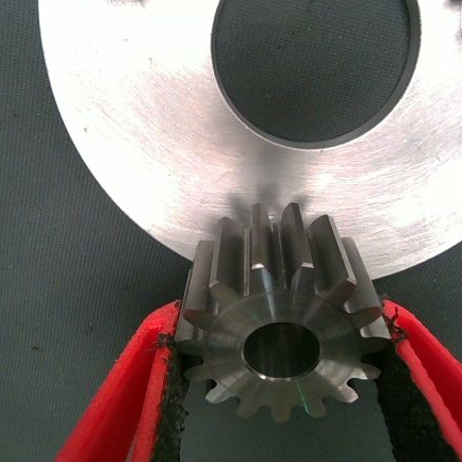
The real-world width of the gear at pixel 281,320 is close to 1.6 in.
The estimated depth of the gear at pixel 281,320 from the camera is 3.0 in.
